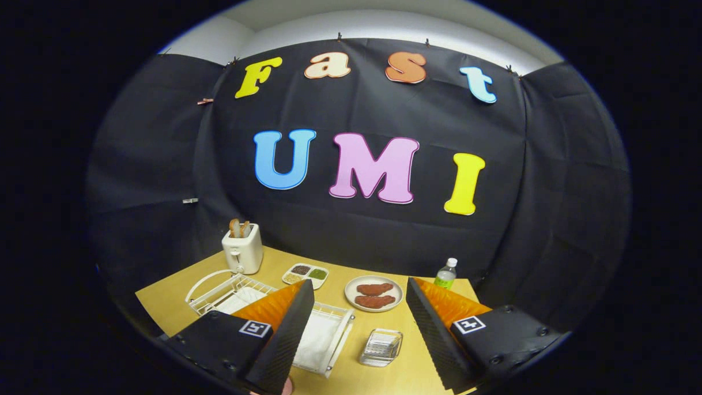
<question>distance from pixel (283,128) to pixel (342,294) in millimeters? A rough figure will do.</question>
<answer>Measured in 3D, the distance from pixel (283,128) to pixel (342,294) is 824 mm.</answer>
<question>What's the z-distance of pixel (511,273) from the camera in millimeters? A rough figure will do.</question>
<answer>The depth of pixel (511,273) is 591 mm.</answer>
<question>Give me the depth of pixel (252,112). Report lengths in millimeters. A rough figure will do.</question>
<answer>Looking through the camera, pixel (252,112) is about 799 mm away.</answer>
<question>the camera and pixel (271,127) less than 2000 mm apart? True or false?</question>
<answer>True</answer>
